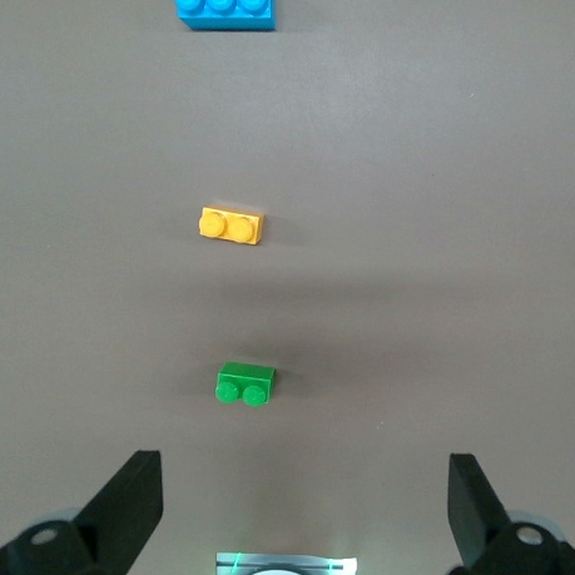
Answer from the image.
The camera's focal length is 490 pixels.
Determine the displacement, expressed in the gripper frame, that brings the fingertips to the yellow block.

The fingertips need to go 96 millimetres to the left, 87 millimetres up and 375 millimetres forward.

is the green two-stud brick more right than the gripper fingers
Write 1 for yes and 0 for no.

0

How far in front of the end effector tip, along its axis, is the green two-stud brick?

About 404 millimetres, forward only.

